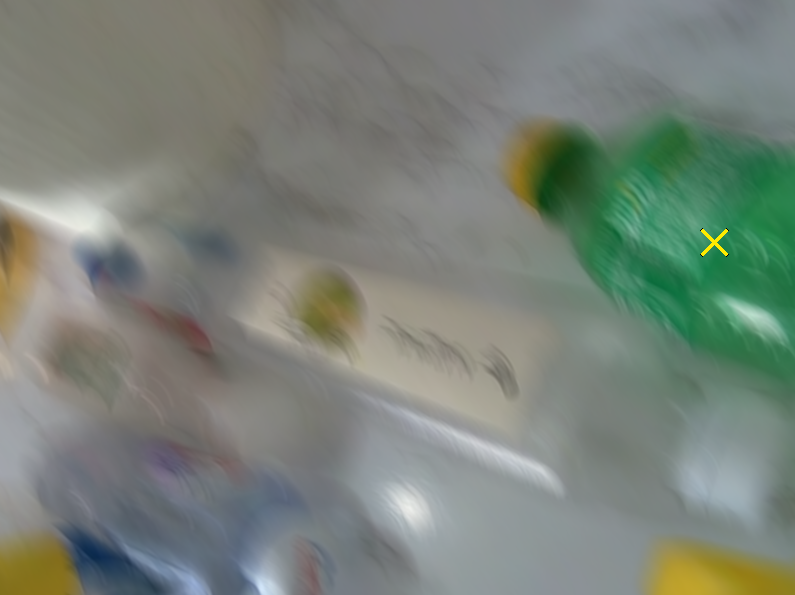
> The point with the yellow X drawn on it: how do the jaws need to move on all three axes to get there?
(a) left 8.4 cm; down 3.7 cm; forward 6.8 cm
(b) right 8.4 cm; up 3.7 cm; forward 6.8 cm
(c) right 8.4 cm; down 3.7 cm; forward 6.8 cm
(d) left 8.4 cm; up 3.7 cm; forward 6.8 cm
(b)
